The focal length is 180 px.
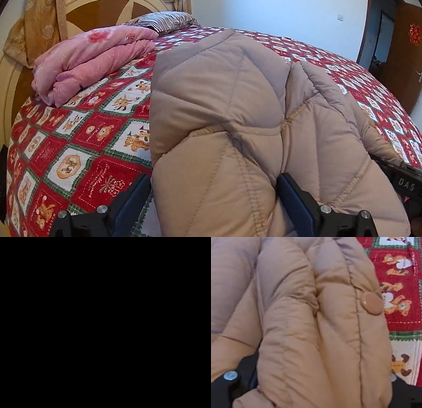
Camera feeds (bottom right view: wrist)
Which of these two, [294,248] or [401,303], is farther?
[401,303]

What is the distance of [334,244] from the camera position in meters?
0.11

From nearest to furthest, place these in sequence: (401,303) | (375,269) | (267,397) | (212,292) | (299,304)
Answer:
(267,397)
(299,304)
(212,292)
(401,303)
(375,269)

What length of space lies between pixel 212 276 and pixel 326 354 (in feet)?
0.33

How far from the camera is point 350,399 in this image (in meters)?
0.07

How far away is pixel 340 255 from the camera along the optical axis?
0.344 feet

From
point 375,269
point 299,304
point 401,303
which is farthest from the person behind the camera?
point 375,269

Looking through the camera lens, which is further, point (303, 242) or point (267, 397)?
point (303, 242)

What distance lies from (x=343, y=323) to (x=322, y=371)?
0.082 ft

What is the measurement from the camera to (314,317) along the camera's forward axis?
3.60 inches

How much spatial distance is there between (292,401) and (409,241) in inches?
11.83

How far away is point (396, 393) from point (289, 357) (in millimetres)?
50

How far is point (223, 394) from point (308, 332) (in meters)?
0.05

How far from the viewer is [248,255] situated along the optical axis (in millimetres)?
122

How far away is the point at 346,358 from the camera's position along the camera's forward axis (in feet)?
0.26

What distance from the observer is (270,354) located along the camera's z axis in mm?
78

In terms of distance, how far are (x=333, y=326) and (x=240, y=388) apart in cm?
5.3

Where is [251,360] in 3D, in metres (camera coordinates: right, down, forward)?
(-0.034, 0.021, 0.090)

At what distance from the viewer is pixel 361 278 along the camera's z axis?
9.5cm

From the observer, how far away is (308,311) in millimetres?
90

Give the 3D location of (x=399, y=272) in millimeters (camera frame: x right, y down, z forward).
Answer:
(116, -66, 226)

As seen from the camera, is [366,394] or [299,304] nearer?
[366,394]

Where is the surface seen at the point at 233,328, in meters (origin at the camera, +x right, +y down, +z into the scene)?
(-0.055, 0.005, 0.112)
